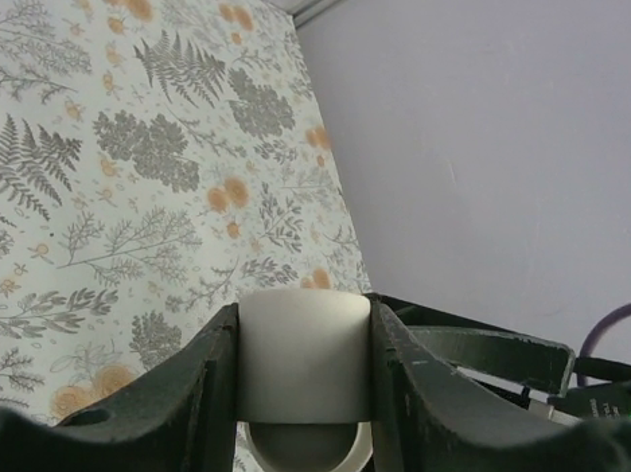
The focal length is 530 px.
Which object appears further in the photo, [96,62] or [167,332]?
[96,62]

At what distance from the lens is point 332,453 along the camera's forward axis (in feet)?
0.416

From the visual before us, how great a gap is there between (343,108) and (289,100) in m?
0.137

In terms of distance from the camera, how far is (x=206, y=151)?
24.42 inches

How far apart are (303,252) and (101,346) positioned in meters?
0.338

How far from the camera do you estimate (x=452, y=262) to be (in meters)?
0.843

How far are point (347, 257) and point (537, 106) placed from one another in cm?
35.5

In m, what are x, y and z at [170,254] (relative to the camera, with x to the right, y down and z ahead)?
(-0.145, 0.019, 0.524)

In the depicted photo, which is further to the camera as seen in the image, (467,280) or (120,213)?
(467,280)

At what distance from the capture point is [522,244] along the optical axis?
2.583 feet

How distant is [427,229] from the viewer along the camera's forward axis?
0.862 m

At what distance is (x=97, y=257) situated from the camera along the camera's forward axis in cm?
45.6

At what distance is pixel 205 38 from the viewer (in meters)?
0.689

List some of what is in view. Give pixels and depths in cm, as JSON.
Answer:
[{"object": "white pipe fitting", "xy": [303, 352], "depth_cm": 12.4}]

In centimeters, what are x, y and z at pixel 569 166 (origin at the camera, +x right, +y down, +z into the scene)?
(36.2, -9.9, 75.0)

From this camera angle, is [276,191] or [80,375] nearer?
[80,375]

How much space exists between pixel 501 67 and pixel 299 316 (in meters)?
0.772

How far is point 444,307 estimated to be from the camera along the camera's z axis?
853mm
